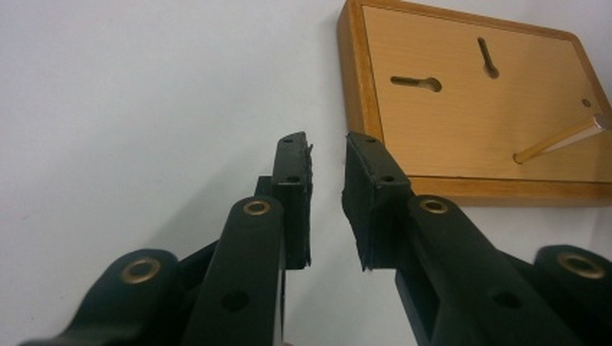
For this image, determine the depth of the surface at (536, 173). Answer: 16.7 cm
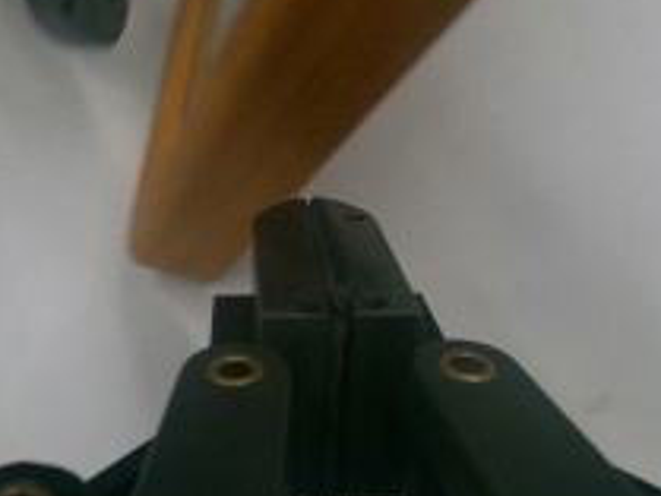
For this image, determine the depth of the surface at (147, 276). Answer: 15.3 cm
